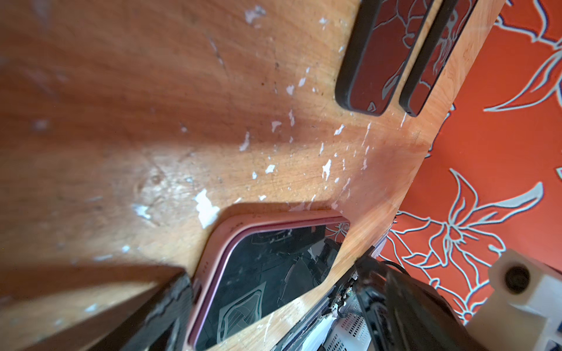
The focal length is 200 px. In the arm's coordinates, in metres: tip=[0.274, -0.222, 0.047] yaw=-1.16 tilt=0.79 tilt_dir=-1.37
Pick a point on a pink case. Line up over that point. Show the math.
Pink case: at (209, 243)
Going straight down, the gripper lands at: (257, 253)
Offset right in the picture ≈ -0.017 m
Offset up in the picture ≈ 0.013 m
Picture right, in the arm's axes = (cos(yaw), sin(yaw)) = (cos(-1.16), sin(-1.16)) = (0.399, -0.917)
Picture up, in the arm's axes = (-sin(yaw), cos(yaw)) = (0.917, 0.399)
Move = offset right · picture right + offset up · picture up = -0.017 · (0.399, -0.917) + 0.013 · (0.917, 0.399) = (0.005, 0.021) m
Target = tip + move = (0.274, -0.222) + (0.005, 0.021) = (0.279, -0.201) m
Distance to move = √(0.005² + 0.021²) = 0.022 m
Lined up to begin with (within 0.02 m)? 0.022 ≥ 0.02, so no
